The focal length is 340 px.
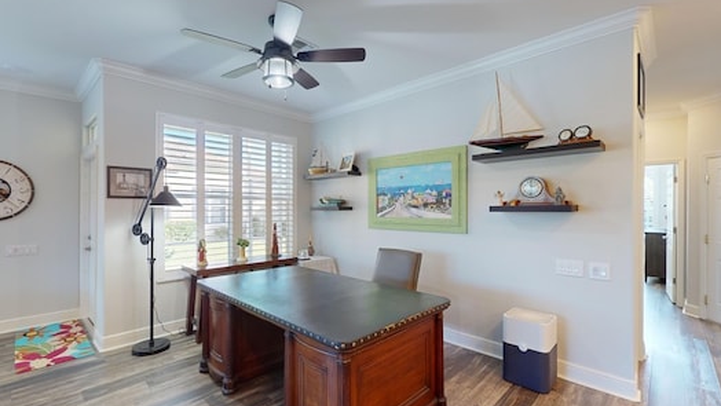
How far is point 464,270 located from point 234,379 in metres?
2.34

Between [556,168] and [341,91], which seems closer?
[556,168]

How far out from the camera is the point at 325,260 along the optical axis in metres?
4.73

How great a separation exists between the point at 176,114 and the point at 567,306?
4306 millimetres

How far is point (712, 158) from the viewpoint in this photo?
14.6 ft

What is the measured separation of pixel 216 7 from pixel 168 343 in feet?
10.2

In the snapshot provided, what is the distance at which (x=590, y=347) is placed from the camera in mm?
2804

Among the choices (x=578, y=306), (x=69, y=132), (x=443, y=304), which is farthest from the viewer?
(x=69, y=132)

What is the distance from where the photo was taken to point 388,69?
3565 mm

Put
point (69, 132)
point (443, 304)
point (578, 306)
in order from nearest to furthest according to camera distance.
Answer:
point (443, 304) → point (578, 306) → point (69, 132)

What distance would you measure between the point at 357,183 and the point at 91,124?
3.22m

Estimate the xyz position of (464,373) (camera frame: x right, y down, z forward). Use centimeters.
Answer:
(88, 147, 299)

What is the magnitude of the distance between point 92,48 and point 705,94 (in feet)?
21.8

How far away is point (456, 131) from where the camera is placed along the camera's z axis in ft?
11.9

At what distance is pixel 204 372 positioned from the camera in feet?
9.34

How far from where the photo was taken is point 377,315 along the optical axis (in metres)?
2.03

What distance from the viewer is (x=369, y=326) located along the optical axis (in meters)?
1.85

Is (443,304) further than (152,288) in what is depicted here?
No

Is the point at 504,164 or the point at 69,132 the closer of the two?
the point at 504,164

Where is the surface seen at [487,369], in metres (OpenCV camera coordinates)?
(1.10, 1.46, 3.06)

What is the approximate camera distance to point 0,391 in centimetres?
245

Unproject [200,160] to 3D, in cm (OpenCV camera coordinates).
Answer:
(-192, -51, 398)

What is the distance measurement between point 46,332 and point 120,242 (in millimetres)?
1491
